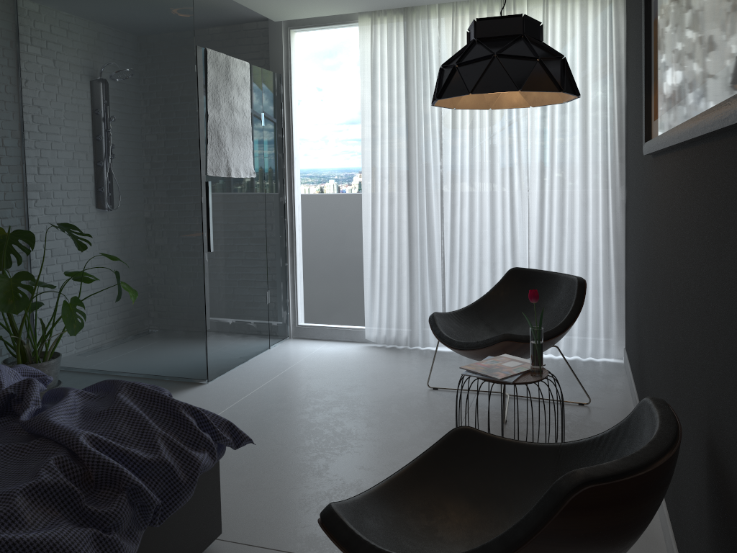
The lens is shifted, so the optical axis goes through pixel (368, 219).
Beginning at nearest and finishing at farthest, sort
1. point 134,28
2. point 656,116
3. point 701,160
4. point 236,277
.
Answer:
point 701,160 → point 656,116 → point 134,28 → point 236,277

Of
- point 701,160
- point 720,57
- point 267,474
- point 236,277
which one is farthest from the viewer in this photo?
point 236,277

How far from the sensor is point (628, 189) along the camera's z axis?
3.97 meters

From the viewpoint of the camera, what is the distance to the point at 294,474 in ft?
8.95

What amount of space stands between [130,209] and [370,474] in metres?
2.38

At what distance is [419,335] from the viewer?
4739mm

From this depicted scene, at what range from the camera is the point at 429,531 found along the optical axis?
68.3 inches

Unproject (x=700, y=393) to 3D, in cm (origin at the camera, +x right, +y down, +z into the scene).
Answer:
(82, 43, 158)

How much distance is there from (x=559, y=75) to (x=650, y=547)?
1689mm

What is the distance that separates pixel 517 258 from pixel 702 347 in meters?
2.92

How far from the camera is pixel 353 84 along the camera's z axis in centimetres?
490

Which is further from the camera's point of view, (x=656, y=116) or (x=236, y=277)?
(x=236, y=277)

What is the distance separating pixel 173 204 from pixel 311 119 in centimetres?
146

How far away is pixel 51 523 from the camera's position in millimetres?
1432

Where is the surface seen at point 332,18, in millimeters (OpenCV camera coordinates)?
(-272, -1537, 4853)

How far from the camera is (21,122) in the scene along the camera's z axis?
14.2 ft

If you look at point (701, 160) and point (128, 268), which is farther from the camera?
point (128, 268)

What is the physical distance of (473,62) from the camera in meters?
2.43

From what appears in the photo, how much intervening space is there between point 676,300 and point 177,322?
3.03m

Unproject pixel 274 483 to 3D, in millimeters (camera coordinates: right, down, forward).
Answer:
(-392, 1100, 2652)

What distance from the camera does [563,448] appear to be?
6.08 ft

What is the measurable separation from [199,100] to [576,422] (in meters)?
2.82

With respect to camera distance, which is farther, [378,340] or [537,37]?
[378,340]
